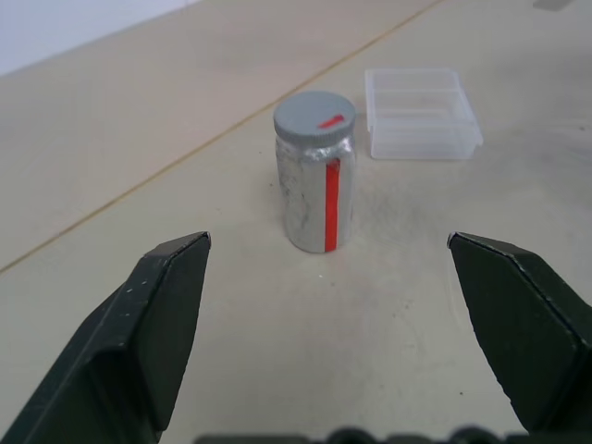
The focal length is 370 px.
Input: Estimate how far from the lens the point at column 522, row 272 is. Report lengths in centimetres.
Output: 7.3
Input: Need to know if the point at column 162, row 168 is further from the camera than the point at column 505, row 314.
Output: yes
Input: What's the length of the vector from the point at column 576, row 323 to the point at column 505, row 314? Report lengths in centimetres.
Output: 1.7
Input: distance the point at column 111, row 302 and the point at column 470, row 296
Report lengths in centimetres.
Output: 8.3
